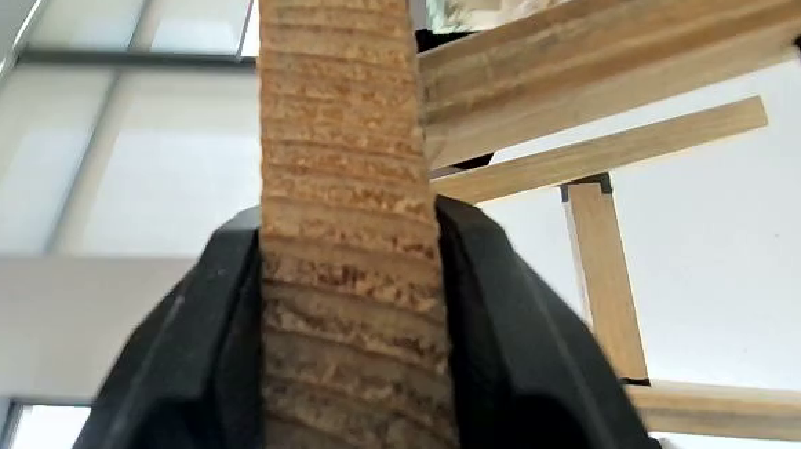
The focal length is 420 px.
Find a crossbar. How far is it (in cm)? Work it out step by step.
Location: (597, 157)
Edge pixels: (596, 138), (605, 172)
Apparent size = sqrt((605 - 596)^2 + (172 - 138)^2) = 35 px
Physical size ≈ 1.5 cm
Depth = focal length * physical size / apparent size = 420 * 1.5 / 35 = 18.0 cm
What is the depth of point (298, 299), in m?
0.070
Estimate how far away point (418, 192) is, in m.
0.074
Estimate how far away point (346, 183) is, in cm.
7.6
